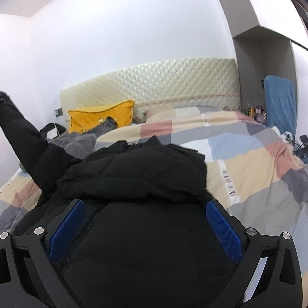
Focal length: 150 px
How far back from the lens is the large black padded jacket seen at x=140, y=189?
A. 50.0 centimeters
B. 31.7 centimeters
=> B
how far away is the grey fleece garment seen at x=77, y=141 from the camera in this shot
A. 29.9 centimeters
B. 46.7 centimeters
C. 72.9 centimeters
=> C
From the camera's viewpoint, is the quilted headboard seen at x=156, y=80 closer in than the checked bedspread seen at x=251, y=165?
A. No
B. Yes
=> A
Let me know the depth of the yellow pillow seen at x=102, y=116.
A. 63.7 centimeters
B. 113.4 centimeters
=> B
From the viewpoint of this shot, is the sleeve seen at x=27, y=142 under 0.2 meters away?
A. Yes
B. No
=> B
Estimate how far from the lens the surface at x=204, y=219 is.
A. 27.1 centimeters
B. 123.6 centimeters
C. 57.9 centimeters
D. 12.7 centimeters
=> A
